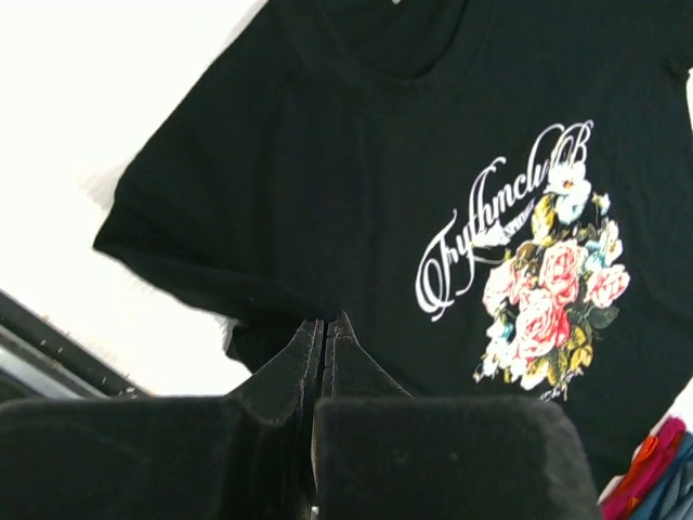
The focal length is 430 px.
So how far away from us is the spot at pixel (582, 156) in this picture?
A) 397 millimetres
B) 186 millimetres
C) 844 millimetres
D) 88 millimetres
A)
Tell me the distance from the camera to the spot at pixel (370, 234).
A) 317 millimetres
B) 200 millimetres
A)
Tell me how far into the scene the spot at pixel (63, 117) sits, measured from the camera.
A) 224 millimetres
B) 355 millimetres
A)
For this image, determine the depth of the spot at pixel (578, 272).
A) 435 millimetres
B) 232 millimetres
A)
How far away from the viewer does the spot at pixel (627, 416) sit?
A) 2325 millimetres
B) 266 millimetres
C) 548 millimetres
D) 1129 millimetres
C)
